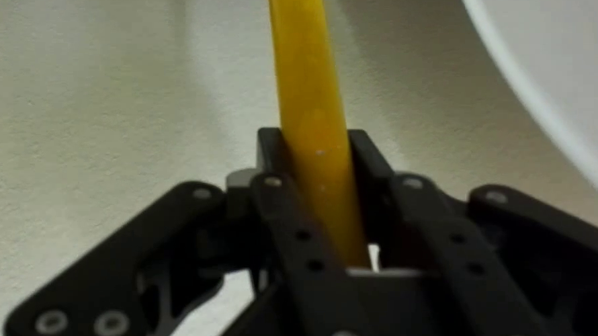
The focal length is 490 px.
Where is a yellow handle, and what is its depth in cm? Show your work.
Location: (307, 83)
Endpoints: (275, 70), (333, 60)
Size in pixels = sqrt((333 - 275)^2 + (70 - 60)^2) = 59 px
Physical size ≈ 1.9 cm
Depth = focal length * physical size / size in pixels = 490 * 1.9 / 59 = 15.8 cm
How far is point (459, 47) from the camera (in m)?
0.726
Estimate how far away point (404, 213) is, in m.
0.114
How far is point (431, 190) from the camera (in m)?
0.125
